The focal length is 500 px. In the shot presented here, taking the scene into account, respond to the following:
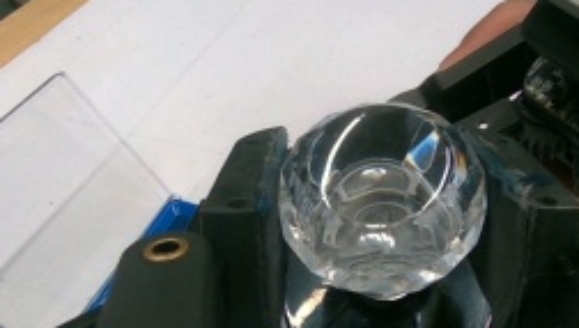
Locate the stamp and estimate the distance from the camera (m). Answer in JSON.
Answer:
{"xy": [382, 271], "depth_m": 0.081}

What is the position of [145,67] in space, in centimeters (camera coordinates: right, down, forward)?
(-10.9, -7.4, 40.9)

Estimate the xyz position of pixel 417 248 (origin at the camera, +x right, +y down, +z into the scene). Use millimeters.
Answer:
(22, 14, 81)

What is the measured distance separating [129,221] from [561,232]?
26.2 centimetres

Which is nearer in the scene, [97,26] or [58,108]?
[58,108]

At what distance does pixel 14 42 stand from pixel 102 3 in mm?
84

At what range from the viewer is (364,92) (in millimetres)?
352

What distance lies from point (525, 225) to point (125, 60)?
39.3cm

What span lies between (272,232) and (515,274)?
0.042m

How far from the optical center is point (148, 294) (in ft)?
0.225

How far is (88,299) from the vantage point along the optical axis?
264 mm

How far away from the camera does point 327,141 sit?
94 millimetres

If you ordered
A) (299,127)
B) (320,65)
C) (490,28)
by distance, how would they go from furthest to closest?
(320,65) > (299,127) > (490,28)

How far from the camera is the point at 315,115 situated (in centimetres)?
34.2

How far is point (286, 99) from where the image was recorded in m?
0.358

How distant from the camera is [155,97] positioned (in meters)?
0.380

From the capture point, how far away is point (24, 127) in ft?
0.751

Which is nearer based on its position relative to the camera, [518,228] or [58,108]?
[518,228]
